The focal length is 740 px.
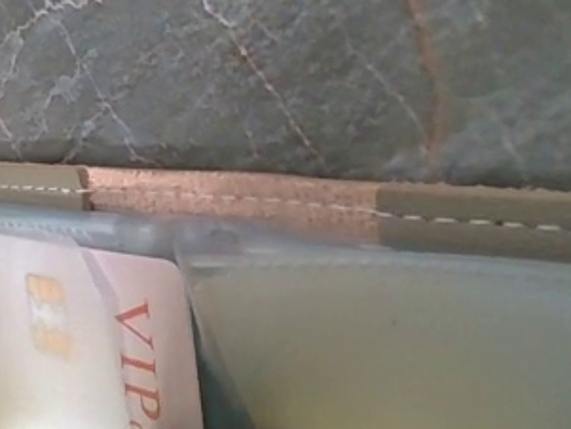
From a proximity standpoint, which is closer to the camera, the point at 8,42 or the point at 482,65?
the point at 482,65

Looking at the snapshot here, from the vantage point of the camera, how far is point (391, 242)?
0.080 meters

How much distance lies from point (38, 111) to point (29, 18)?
14 mm

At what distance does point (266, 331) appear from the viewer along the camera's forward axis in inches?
3.40

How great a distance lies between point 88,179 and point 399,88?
4.9 cm

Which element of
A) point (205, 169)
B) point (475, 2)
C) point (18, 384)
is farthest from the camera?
point (18, 384)

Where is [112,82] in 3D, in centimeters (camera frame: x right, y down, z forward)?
(-2.3, -1.8, 9.6)

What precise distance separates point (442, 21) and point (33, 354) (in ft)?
0.260

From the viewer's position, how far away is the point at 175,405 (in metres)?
0.097

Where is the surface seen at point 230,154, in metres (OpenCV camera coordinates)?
(-0.007, -0.007, 0.089)

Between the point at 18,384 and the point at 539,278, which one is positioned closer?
the point at 539,278

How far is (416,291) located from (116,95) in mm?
47

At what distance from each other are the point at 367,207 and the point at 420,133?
0.010 metres

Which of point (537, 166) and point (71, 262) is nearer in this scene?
point (537, 166)

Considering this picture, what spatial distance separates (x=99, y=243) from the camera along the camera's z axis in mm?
99

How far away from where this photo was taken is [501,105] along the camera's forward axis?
70mm

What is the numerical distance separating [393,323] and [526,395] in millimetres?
14

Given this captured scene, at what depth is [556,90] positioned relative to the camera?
0.221 ft

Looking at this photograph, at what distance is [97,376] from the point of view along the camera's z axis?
0.105 m

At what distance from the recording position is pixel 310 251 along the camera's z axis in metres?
0.083

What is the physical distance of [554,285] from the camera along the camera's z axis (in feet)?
0.226

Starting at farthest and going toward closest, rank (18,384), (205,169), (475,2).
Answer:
1. (18,384)
2. (205,169)
3. (475,2)

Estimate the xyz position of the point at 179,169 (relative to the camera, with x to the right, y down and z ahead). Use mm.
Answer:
(-14, -6, 94)
